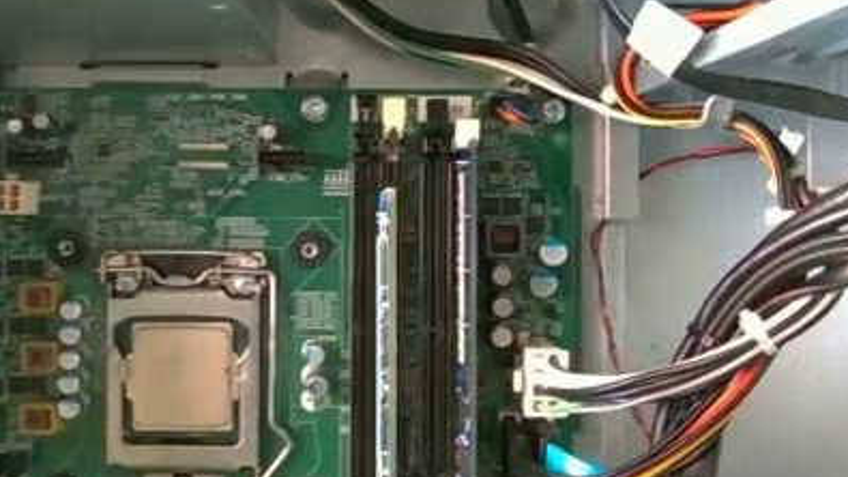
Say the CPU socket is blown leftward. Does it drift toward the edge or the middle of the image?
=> the edge
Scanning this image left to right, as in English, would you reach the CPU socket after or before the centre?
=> before
